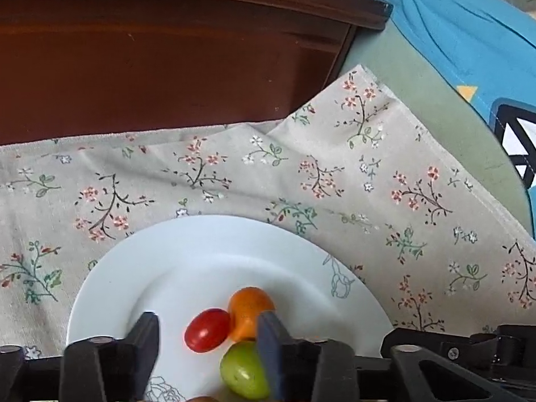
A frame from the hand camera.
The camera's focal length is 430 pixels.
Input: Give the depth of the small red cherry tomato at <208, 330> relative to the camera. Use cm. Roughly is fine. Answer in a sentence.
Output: The estimated depth of the small red cherry tomato at <208, 330> from the camera is 22 cm.
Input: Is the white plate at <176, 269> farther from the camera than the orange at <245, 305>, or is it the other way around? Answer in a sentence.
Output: Of the white plate at <176, 269> and the orange at <245, 305>, the more remote from the camera is the white plate.
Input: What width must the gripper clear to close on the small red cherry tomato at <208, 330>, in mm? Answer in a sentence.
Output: The small red cherry tomato at <208, 330> is roughly 20 mm across.
